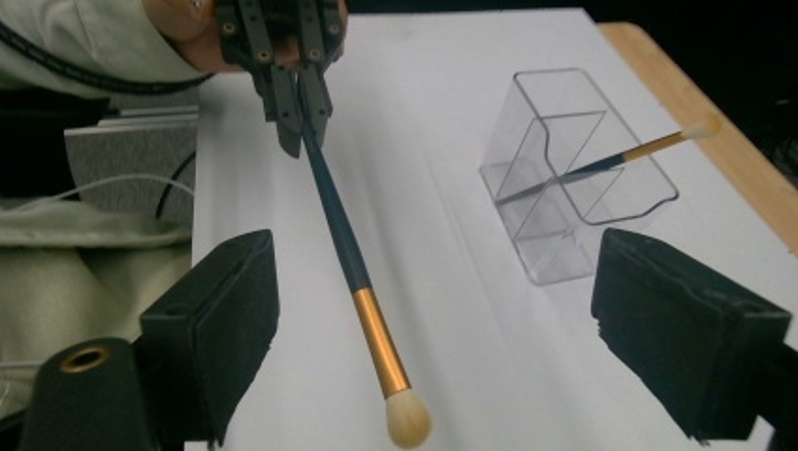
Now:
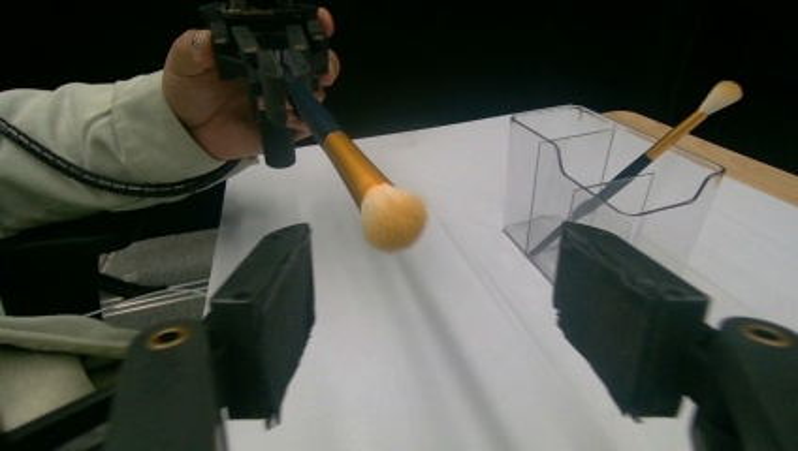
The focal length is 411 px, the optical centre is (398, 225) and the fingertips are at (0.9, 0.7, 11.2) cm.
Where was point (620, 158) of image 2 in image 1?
[597, 145]
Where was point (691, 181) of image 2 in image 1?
[649, 195]
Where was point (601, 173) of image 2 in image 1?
[575, 153]
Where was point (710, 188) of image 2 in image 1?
[659, 210]
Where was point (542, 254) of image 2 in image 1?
[511, 205]
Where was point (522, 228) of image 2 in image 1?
[498, 171]
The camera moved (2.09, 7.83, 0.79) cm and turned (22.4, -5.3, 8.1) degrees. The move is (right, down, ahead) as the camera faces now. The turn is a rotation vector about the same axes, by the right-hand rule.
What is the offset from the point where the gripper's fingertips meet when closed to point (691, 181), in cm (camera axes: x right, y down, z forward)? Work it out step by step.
Same point in image 1: (649, 195)
Lens distortion: small
Corrected for the turn = (649, 195) rotated by (-22.4, 5.3, -8.1) degrees = (719, 320)
Shift in y = 320 - 181 = 139 px
Pixels from centre = 320 - 225 = 95 px
Depth = (focal length * move down - pixels from centre * move ahead) / shift = (411 * 7.83 - 95 * 0.79) / 139 = (3218.13 - 75.05) / 139 = 3143.08 / 139 = 22.6 cm
Right of the camera ≈ 16.3 cm
Down from the camera ≈ -2.5 cm
From the fingertips = (right, down, depth) - fingertips = (16.3, -2.5, 22.6) - (0.9, 0.7, 11.2) = (15.4, -3.2, 11.4) cm
Between the fingers? no
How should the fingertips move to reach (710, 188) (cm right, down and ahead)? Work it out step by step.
Same point in image 1: (659, 210)
Lens distortion: small
Corrected for the turn = (659, 210) rotated by (-22.4, 5.3, -8.1) degrees = (737, 336)
Shift in y = 336 - 188 = 148 px
Pixels from centre = 336 - 225 = 111 px
Depth = (focal length * move down - pixels from centre * move ahead) / shift = (411 * 7.83 - 111 * 0.79) / 148 = (3218.13 - 87.69) / 148 = 3130.44 / 148 = 21.2 cm
Right of the camera ≈ 16.3 cm
Down from the camera ≈ -1.9 cm
From the fingertips = (right, down, depth) - fingertips = (16.3, -1.9, 21.2) - (0.9, 0.7, 11.2) = (15.4, -2.6, 10.0) cm
Between the fingers? no
